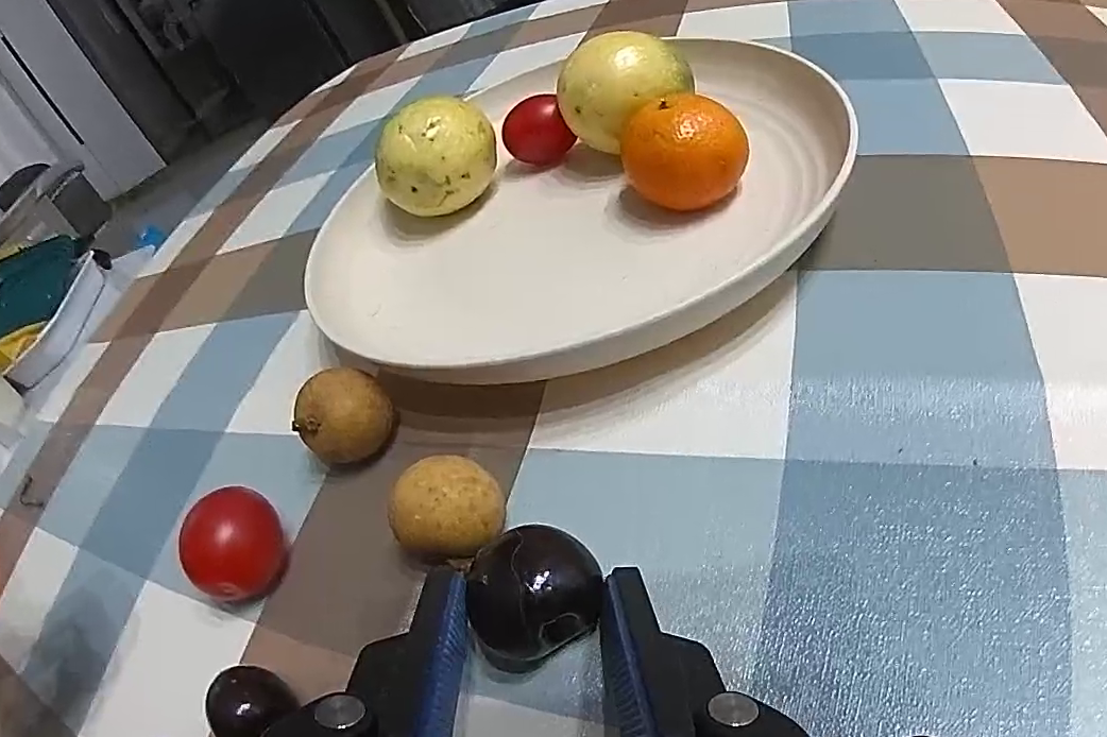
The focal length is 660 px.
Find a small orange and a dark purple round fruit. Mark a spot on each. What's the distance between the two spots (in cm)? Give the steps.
Small orange: at (680, 147), depth ~ 17.9 cm
Dark purple round fruit: at (532, 587), depth ~ 11.9 cm
Offset across the image ~ 12.2 cm
Depth offset = 17.9 - 11.9 = 6.0 cm
Total distance = sqrt(offset across the image**2 + depth offset**2) = sqrt(12.2**2 + 6.0**2) = 13.6 cm
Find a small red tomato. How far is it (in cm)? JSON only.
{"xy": [232, 545], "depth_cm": 15.9}
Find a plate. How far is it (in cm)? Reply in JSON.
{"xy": [556, 271], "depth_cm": 20.8}
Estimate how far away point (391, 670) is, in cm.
9.2
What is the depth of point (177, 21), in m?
1.96
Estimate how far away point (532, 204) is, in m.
0.24
